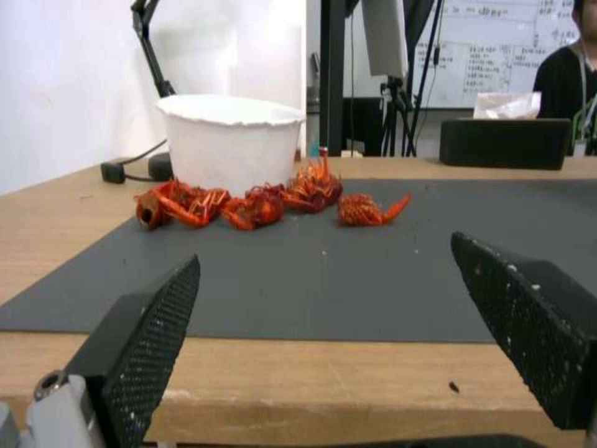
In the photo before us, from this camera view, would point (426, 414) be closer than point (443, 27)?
Yes

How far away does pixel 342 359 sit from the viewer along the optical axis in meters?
0.18

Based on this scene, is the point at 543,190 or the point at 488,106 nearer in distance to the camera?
the point at 543,190

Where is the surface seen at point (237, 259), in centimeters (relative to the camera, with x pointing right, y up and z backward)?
(-5.7, -2.2, -28.9)

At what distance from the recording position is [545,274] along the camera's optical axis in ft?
0.28

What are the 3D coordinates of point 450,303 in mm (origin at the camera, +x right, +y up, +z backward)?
(115, -42, -227)

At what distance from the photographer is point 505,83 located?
2391mm

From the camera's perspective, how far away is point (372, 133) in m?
2.57

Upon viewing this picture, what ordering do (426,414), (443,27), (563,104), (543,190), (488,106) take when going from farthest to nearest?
(443,27)
(563,104)
(488,106)
(543,190)
(426,414)

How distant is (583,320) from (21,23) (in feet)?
3.40

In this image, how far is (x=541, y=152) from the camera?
0.63m

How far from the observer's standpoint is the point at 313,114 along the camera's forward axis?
175.8 centimetres

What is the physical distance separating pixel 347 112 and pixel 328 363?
2.59m

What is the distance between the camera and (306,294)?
0.24 meters

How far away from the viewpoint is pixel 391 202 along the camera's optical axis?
43.8 centimetres

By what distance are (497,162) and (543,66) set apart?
145.8 centimetres

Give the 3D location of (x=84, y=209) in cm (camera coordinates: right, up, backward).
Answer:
(-30.6, 2.0, -43.3)

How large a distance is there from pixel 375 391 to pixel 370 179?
42.8 centimetres

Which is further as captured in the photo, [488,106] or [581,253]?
[488,106]

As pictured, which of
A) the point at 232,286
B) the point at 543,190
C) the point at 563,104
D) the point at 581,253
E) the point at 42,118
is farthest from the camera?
the point at 563,104

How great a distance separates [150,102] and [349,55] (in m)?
2.11

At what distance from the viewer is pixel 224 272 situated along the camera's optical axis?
0.27 meters

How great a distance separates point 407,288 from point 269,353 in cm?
12.3
